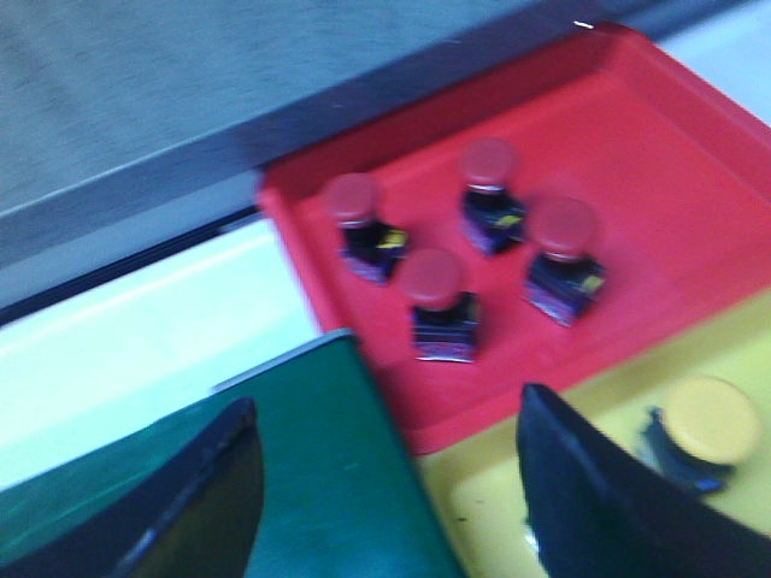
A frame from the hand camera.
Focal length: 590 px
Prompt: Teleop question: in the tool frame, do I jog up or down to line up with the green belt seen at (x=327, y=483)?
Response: down

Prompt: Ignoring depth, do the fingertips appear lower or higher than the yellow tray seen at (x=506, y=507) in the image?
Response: higher

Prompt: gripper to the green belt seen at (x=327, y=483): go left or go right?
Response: left

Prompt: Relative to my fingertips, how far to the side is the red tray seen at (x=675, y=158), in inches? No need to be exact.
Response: 8in right

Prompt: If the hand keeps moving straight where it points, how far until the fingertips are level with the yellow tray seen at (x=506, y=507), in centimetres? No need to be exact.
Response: 16cm

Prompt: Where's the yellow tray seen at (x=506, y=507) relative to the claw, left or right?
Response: right

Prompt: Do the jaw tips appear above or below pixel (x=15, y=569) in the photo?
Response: above

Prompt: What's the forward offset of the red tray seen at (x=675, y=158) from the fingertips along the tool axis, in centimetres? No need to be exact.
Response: 33cm

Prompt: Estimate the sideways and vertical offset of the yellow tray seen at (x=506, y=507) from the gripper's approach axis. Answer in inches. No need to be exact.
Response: 2in right; 6in down

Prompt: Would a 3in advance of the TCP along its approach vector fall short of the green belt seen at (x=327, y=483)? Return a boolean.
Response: true

